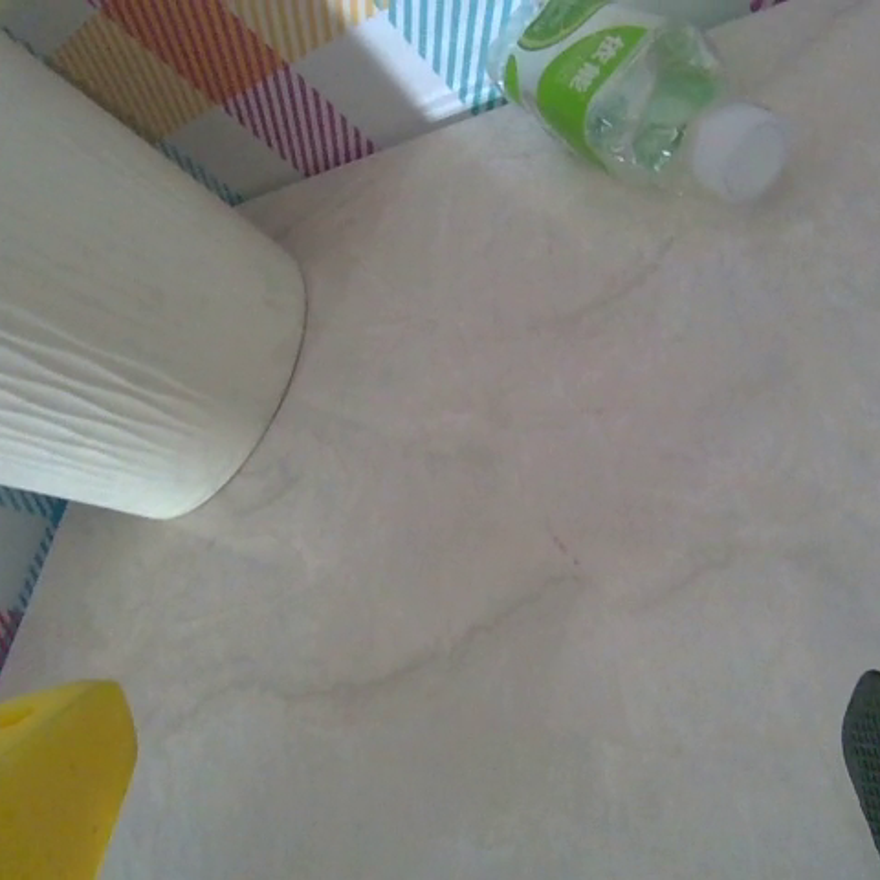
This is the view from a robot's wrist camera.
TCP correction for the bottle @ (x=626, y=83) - Right: 2 inches and up: 3 inches
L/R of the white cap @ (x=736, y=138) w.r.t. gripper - Right
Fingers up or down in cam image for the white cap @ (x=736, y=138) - Up
